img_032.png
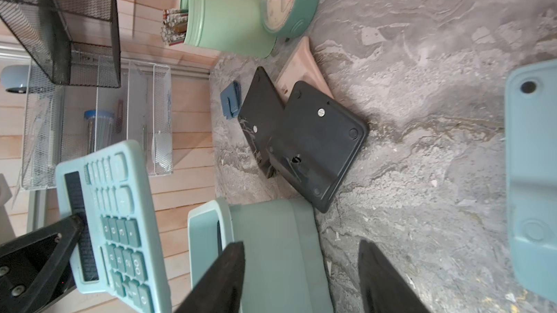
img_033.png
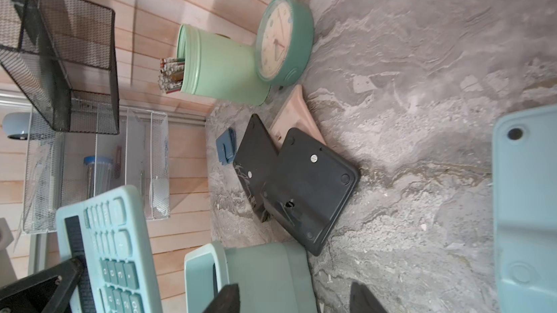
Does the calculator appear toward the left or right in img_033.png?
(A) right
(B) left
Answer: B
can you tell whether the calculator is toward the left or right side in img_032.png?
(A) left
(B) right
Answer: A
